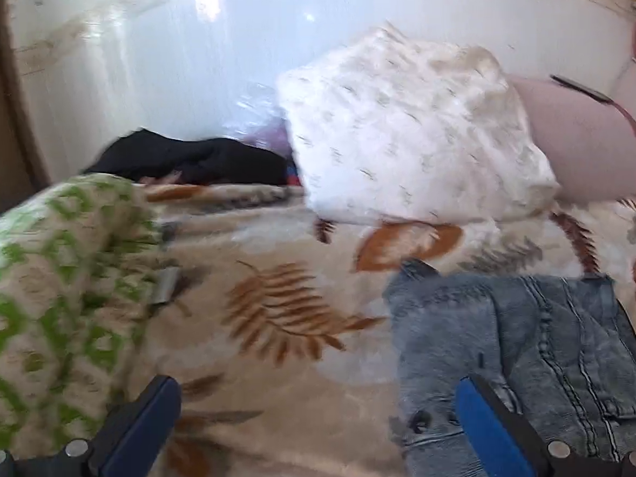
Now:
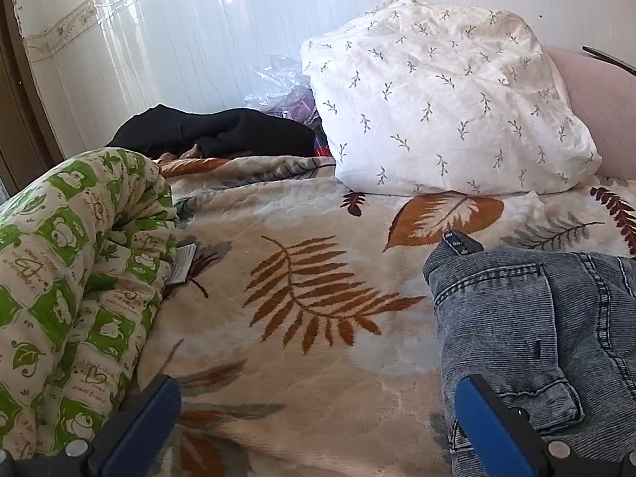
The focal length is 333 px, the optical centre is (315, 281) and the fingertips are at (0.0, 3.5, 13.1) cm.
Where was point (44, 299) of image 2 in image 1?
[49, 313]
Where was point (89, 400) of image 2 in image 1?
[85, 407]
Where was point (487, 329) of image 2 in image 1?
[437, 344]
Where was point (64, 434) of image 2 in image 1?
[63, 437]
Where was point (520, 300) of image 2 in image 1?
[466, 319]
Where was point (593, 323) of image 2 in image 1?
[535, 337]
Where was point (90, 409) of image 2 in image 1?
[86, 414]
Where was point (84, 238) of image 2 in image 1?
[81, 259]
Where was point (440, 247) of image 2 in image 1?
[398, 273]
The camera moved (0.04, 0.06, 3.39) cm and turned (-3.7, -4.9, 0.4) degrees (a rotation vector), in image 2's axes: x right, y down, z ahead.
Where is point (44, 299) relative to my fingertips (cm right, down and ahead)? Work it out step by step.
In image 1: (49, 313)
Lens distortion: large, but it mostly cancels out here
Corrected for the turn = (49, 313) rotated by (3.7, 4.9, -0.4) degrees = (94, 292)
Parallax in x = 94 - 44 = 50 px
Pixels from centre = 94 - 315 = -221 px
Depth = (focal length * move right - pixels from centre * move ahead) / parallax = (333 * 0.04 - (-221) * 3.39) / 50 = (13.32 - (-749.19)) / 50 = 762.51 / 50 = 15.3 cm
Right of the camera: about -16.6 cm
Down from the camera: about 1.1 cm
Offset = (right, down, depth) - fingertips = (-16.6, 1.1, 15.3) - (0.0, 3.5, 13.1) = (-16.6, -2.4, 2.2) cm
If I closed now, would that point be between the fingertips? no
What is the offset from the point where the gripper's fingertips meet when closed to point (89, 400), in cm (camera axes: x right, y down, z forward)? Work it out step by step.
In image 1: (85, 407)
Lens distortion: too large to triangulate
Depth: about 18.2 cm
Right of the camera: about -15.8 cm
Down from the camera: about 8.4 cm
Offset = (right, down, depth) - fingertips = (-15.8, 8.4, 18.2) - (0.0, 3.5, 13.1) = (-15.8, 4.9, 5.1) cm
If I closed now, would that point be between the fingertips? no
